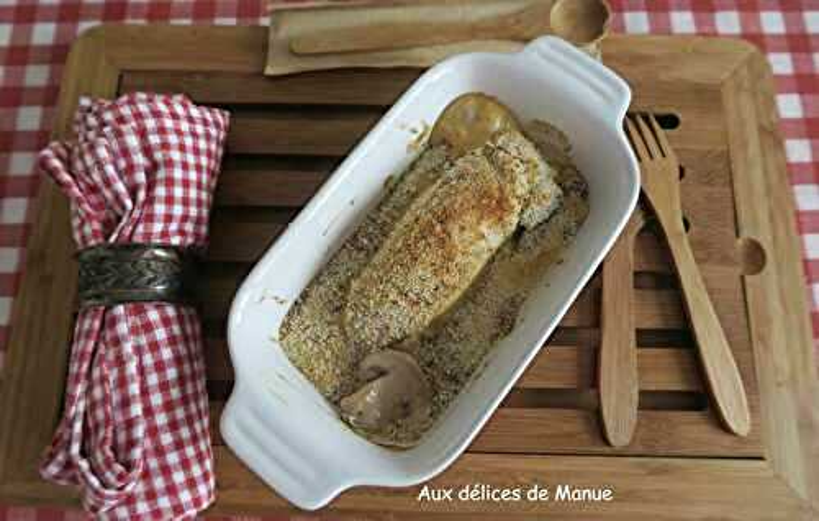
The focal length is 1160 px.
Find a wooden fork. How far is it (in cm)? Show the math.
Position in the image: (688, 272)
Endpoints: (639, 118), (741, 433)
Size in pixels = sqrt((741 - 639)^2 + (433 - 118)^2) = 331 px
Physical size ≈ 16.1 cm
Depth = focal length * physical size / size in pixels = 1160 * 16.1 / 331 = 56.4 cm
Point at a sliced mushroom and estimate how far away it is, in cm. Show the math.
Position in the image: (389, 394)
Endpoints: (346, 420), (423, 374)
Size in pixels = sqrt((423 - 346)^2 + (420 - 374)^2) = 90 px
Physical size ≈ 4.1 cm
Depth = focal length * physical size / size in pixels = 1160 * 4.1 / 90 = 52.8 cm
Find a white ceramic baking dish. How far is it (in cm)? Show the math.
Position in the image: (300, 253)
Endpoints: (257, 472), (595, 63)
Size in pixels = sqrt((595 - 257)^2 + (472 - 63)^2) = 531 px
Physical size ≈ 24.3 cm
Depth = focal length * physical size / size in pixels = 1160 * 24.3 / 531 = 53.1 cm
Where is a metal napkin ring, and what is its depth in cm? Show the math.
Position in the image: (136, 274)
Endpoints: (79, 277), (195, 271)
Size in pixels = sqrt((195 - 79)^2 + (277 - 271)^2) = 116 px
Physical size ≈ 5.4 cm
Depth = focal length * physical size / size in pixels = 1160 * 5.4 / 116 = 54.0 cm
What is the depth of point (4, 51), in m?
0.651
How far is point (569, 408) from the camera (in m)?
0.552
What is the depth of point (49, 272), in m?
0.579
